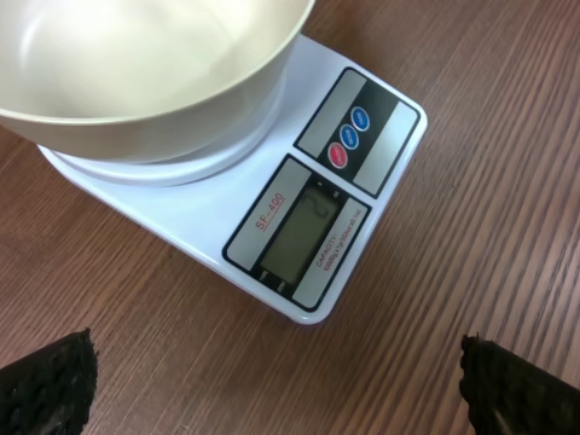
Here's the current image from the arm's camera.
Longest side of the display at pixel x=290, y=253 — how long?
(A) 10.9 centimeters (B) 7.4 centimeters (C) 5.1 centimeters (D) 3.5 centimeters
(C)
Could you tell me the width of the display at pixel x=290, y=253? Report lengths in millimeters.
20 millimeters
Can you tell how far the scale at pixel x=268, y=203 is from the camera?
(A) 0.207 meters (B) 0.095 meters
(A)
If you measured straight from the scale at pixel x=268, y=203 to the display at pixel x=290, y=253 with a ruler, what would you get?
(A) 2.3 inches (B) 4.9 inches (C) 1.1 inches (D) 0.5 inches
(C)
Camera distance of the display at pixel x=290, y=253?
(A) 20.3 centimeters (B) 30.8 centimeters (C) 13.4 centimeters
(A)
